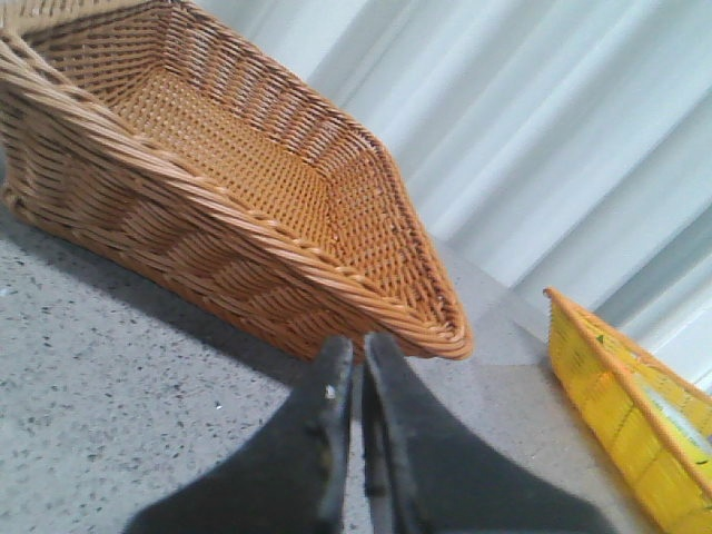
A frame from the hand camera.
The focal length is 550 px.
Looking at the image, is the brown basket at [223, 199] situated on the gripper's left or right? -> left
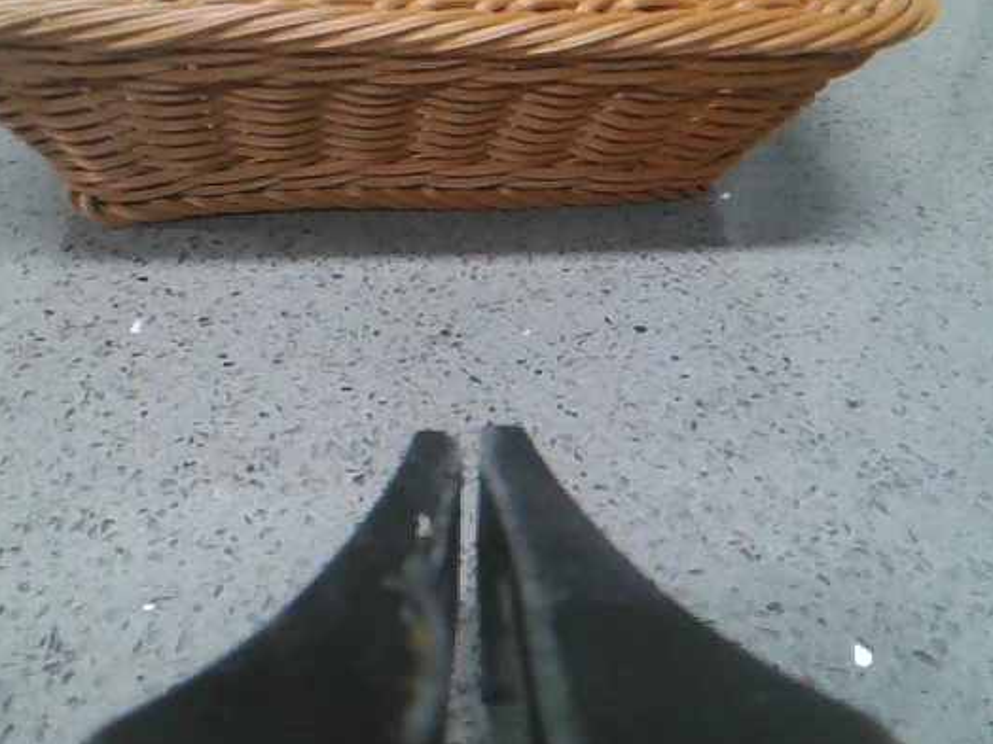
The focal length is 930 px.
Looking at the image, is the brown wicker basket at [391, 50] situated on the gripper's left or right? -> left
